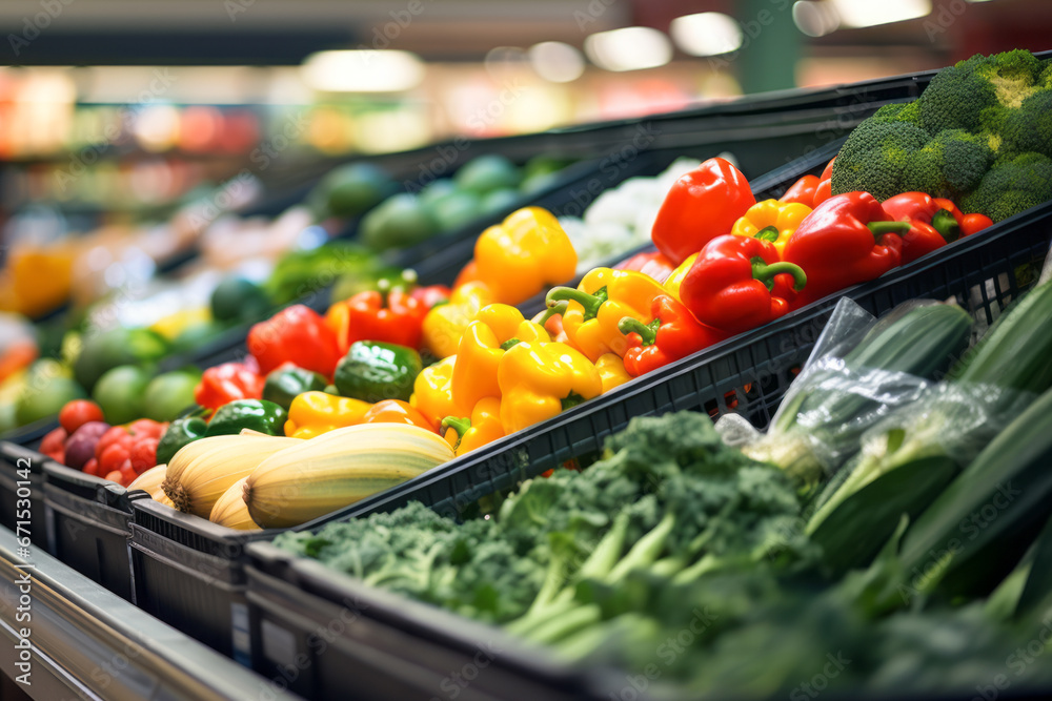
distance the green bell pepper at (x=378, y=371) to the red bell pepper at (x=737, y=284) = 0.37 m
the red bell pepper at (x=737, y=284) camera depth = 0.95 m
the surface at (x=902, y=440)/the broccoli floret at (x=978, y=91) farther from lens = The broccoli floret at (x=978, y=91)
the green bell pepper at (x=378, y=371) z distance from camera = 1.17 m
